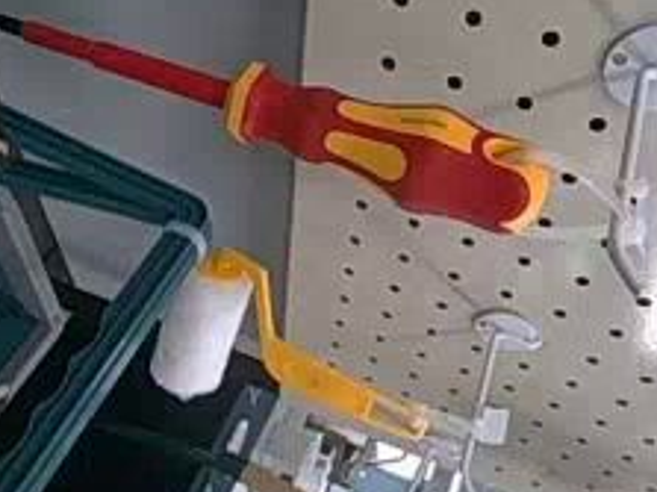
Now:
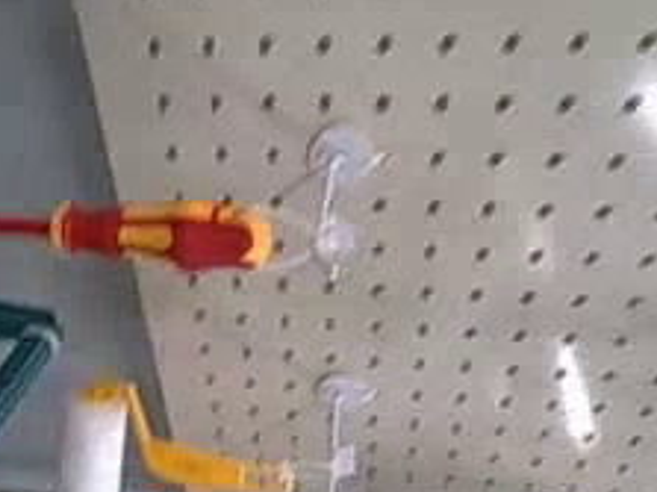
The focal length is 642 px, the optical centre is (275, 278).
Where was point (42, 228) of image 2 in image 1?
[215, 91]
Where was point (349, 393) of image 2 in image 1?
[512, 334]
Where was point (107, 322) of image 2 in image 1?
[242, 168]
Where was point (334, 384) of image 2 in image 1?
[498, 320]
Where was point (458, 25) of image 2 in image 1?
out of view
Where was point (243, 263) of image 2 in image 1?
[501, 229]
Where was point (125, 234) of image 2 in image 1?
[336, 138]
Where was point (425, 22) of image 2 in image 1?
out of view
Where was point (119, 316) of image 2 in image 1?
[258, 166]
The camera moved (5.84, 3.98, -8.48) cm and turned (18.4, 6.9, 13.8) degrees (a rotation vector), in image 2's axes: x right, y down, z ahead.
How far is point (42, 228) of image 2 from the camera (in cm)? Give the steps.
Match in image 1: (215, 91)
Lens distortion: small
With the camera's turn undone = (215, 91) rotated by (-18.4, -6.9, -13.8) degrees = (121, 327)
Shift in y = 327 - 228 = 99 px
Pixels from centre = 327 - 278 = 49 px
Depth = (focal length * move down - pixels from centre * move ahead) / shift = (642 * 3.98 - 49 * (-8.48)) / 99 = (2555.16 - (-415.52)) / 99 = 2970.68 / 99 = 30.0 cm
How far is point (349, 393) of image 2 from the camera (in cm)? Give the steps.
Match in image 1: (512, 334)
Lens distortion: small
With the camera's turn undone = (512, 334) rotated by (-18.4, -6.9, -13.8) degrees = (472, 494)
Shift in x = 472 - 349 = 123 px
Pixels from centre = 472 - 275 = 197 px
Depth = (focal length * move right - pixels from centre * move ahead) / shift = (642 * 5.84 - 197 * (-8.48)) / 123 = (3749.28 - (-1670.56)) / 123 = 5419.84 / 123 = 44.1 cm
